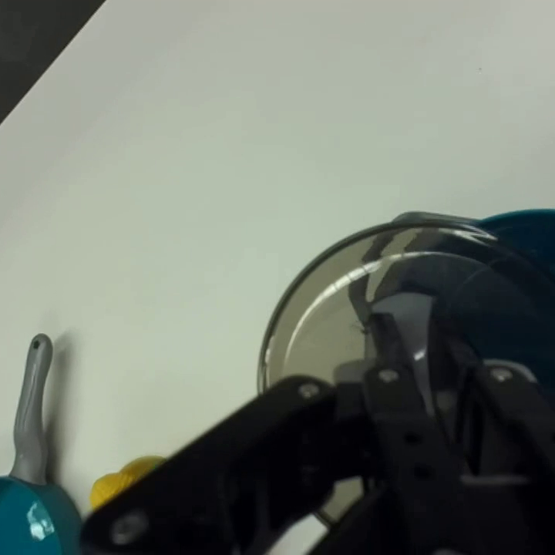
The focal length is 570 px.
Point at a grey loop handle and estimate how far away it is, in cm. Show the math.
Location: (30, 438)
Endpoints: (27, 482), (37, 334)
Size in the image = sqrt((37 - 27)^2 + (482 - 334)^2) = 148 px
True size ≈ 10.0 cm
Depth = focal length * true size / size in the image = 570 * 10.0 / 148 = 38.5 cm
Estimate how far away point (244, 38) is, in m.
0.36
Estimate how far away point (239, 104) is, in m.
0.36
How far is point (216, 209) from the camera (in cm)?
35.8
